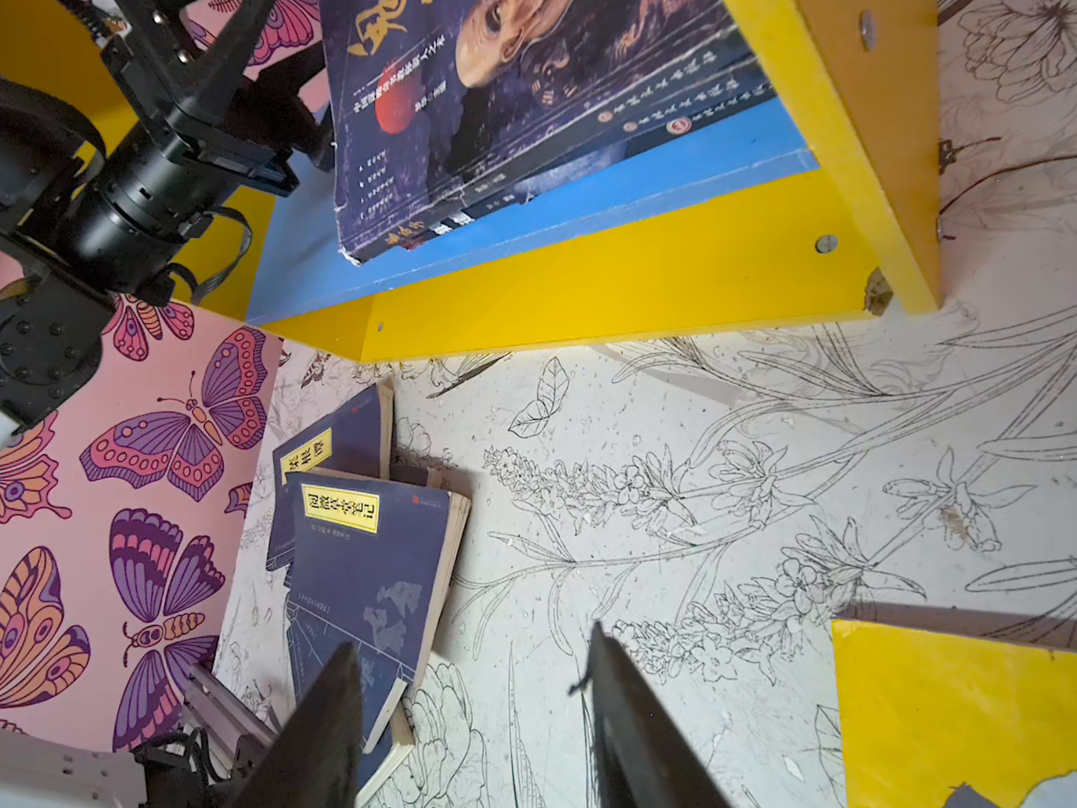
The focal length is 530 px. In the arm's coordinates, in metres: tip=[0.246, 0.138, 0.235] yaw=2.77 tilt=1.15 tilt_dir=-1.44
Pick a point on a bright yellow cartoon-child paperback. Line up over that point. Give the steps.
Bright yellow cartoon-child paperback: at (1005, 748)
Spot straight below the gripper: (837, 652)
Offset right in the image ≈ 0.044 m
Offset up in the image ≈ -0.028 m
Image right, in the arm's axes = (cos(yaw), sin(yaw)) = (cos(2.77), sin(2.77)) = (-0.932, 0.363)
Image up, in the arm's axes = (-sin(yaw), cos(yaw)) = (-0.363, -0.932)
Move = offset right * image right + offset up * image up = 0.044 * (-0.932, 0.363) + (-0.028) * (-0.363, -0.932) = (-0.031, 0.042) m
New position = tip + move = (0.246, 0.138) + (-0.031, 0.042) = (0.215, 0.180) m
Distance to move = sqrt((-0.031)^2 + 0.042^2) = 0.052 m
Already lined up (within 0.02 m)? 0.052 >= 0.02, so no
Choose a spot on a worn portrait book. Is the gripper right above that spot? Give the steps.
Worn portrait book: at (504, 23)
Spot straight below the gripper: (837, 652)
Offset right in the image ≈ -0.005 m
Offset up in the image ≈ 0.206 m
Image right, in the arm's axes = (cos(yaw), sin(yaw)) = (cos(2.77), sin(2.77)) = (-0.932, 0.363)
Image up, in the arm's axes = (-sin(yaw), cos(yaw)) = (-0.363, -0.932)
Move = offset right * image right + offset up * image up = -0.005 * (-0.932, 0.363) + 0.206 * (-0.363, -0.932) = (-0.070, -0.194) m
New position = tip + move = (0.246, 0.138) + (-0.070, -0.194) = (0.176, -0.056) m
Distance to move = sqrt((-0.070)^2 + (-0.194)^2) = 0.206 m
Lined up (within 0.02 m)? 0.206 >= 0.02, so no
